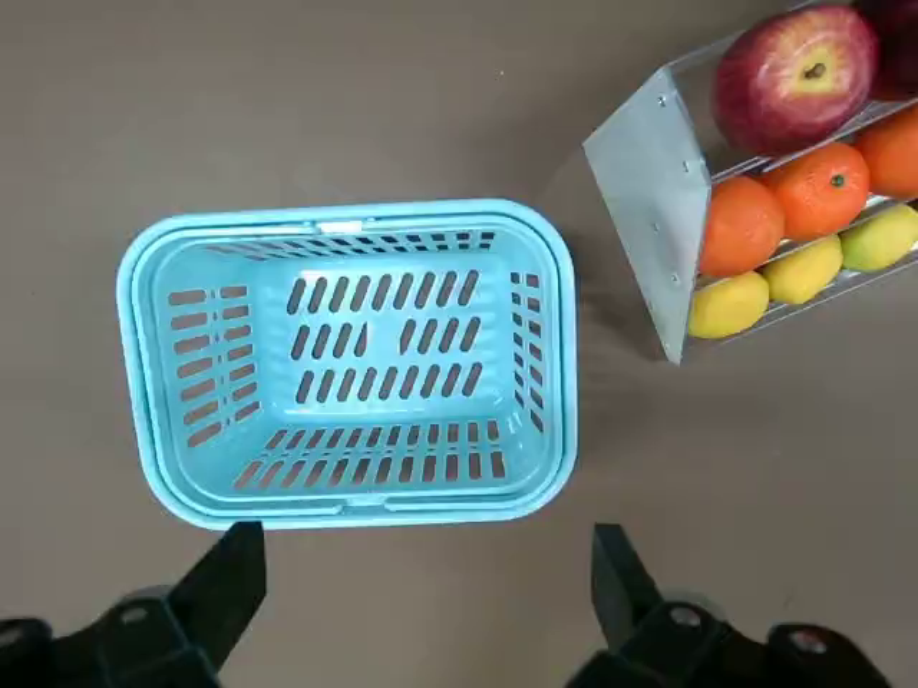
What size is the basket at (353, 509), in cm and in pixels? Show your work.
Real span ≈ 32.3 cm
Opposite edges: (127, 377), (577, 356)
Span in the image = √((577 − 127)² + (377 − 356)²) = 450 px
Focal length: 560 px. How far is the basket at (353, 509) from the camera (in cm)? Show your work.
Depth = focal length × real span / span in the image = 560 × 32.3 / 450 = 40.2 cm
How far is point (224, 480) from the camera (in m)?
0.449
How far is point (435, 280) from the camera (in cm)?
56.3
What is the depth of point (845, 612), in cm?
61.8
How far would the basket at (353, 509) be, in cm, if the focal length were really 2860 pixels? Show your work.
Depth = focal length × real span / span in the image = 2860 × 32.3 / 450 = 205.3 cm
